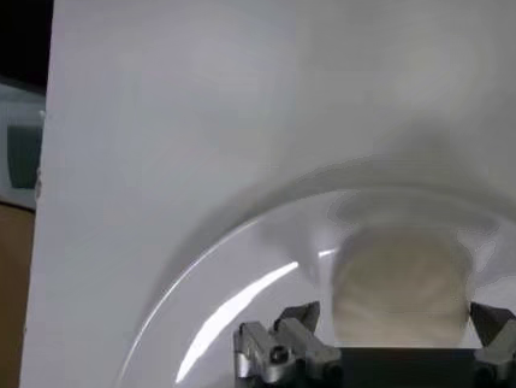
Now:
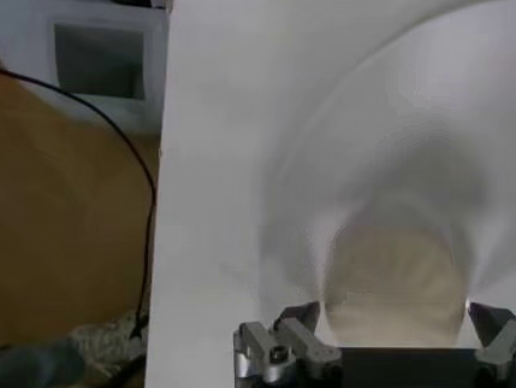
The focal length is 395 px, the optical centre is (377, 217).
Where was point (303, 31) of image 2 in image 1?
[163, 208]
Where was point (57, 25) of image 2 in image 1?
[9, 125]
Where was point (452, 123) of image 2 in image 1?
[301, 291]
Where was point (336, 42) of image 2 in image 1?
[193, 217]
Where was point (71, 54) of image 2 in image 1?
[23, 151]
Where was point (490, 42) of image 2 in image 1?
[326, 221]
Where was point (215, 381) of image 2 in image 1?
out of view
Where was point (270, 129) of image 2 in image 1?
[133, 299]
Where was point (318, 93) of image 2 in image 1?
[177, 264]
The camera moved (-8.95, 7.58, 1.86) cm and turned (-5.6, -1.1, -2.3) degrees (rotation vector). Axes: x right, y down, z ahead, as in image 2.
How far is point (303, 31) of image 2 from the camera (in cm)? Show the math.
In image 1: (163, 208)
Lens distortion: small
Corrected for the turn = (163, 208) rotated by (5.6, 1.1, 2.3) degrees = (172, 161)
Parallax in x = 172 - 303 = -131 px
Pixels from centre = 172 - 377 = -205 px
Depth = (focal length · move right - pixels from centre · move ahead) / parallax = (395 · (-8.95) - (-205) · 1.86) / (-131) = (-3535.25 - (-381.3)) / (-131) = -3153.95 / (-131) = 24.1 cm
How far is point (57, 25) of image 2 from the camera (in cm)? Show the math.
In image 1: (9, 125)
Lens distortion: small
Corrected for the turn = (9, 125) rotated by (5.6, 1.1, 2.3) degrees = (17, 70)
Parallax in y = 70 - 25 = 45 px
Pixels from centre = 70 - 217 = -147 px
Depth = (focal length · move down - pixels from centre · move ahead) / parallax = (395 · 7.58 - (-147) · 1.86) / 45 = (2994.1 - (-273.42)) / 45 = 3267.52 / 45 = 72.6 cm
